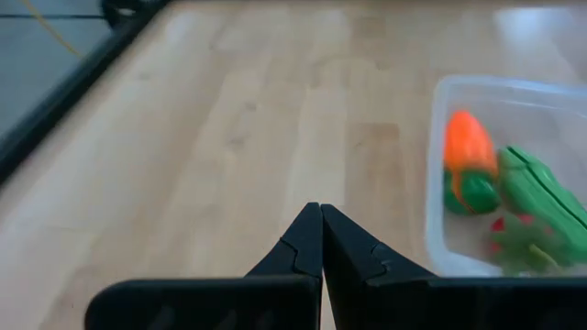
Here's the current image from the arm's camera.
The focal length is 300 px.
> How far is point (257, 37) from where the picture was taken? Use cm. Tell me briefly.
39.5 cm, roughly.
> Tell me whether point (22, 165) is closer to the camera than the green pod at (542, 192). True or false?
False
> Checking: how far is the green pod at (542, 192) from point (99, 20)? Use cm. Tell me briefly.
311.8 cm or so.
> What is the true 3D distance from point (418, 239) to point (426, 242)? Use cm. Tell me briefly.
~0.6 cm
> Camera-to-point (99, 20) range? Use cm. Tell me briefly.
Looks like 242.9 cm.
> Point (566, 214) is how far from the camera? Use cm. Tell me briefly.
Roughly 17.7 cm from the viewpoint.
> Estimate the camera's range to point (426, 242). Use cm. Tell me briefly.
Depth: 20.5 cm.
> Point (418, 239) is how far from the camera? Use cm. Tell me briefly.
I'd say 20.7 cm.
